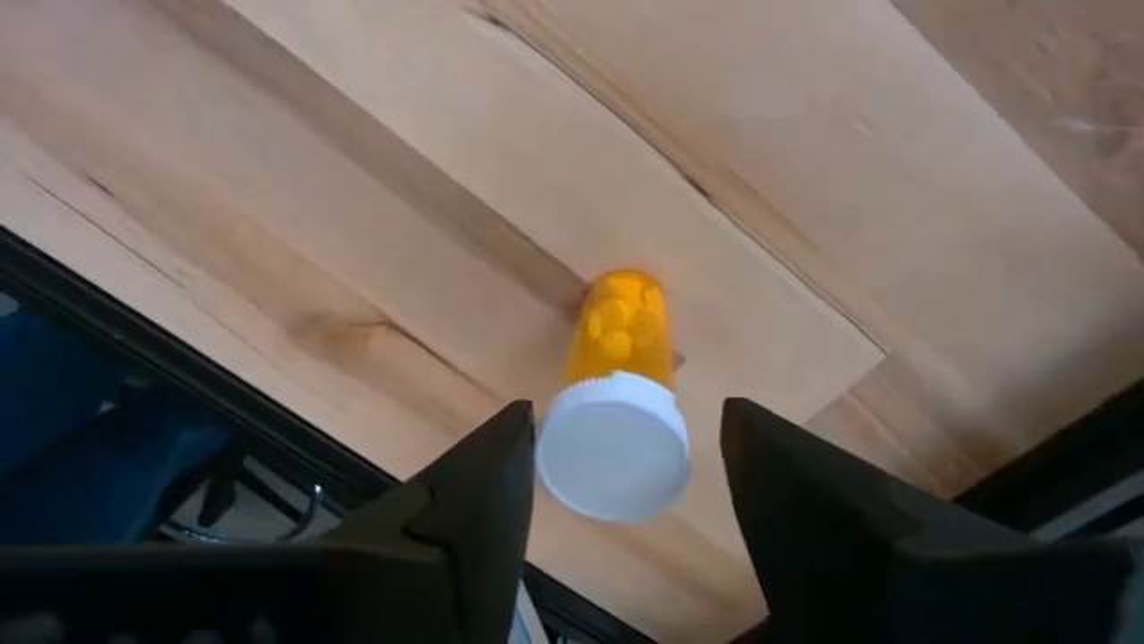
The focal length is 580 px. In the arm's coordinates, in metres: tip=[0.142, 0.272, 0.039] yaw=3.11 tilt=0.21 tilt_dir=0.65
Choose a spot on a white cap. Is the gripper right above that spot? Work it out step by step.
White cap: at (614, 466)
Going straight down, the gripper lands at: (639, 420)
Error right in the image ≈ -0.003 m
Error up in the image ≈ 0.003 m
Image right, in the arm's axes = (cos(yaw), sin(yaw)) = (cos(3.11), sin(3.11)) = (-1.000, 0.032)
Image up, in the arm's axes = (-sin(yaw), cos(yaw)) = (-0.032, -1.000)
Move = error right · image right + error up · image up = -0.003 · (-1.000, 0.032) + 0.003 · (-0.032, -1.000) = (0.003, -0.003) m
Target = tip + move = (0.142, 0.272) + (0.003, -0.003) = (0.145, 0.269) m
Length of the move = √(0.003² + (-0.003)²) = 0.004 m
Lined up (within 0.02 m)? 0.004 < 0.02, so yes
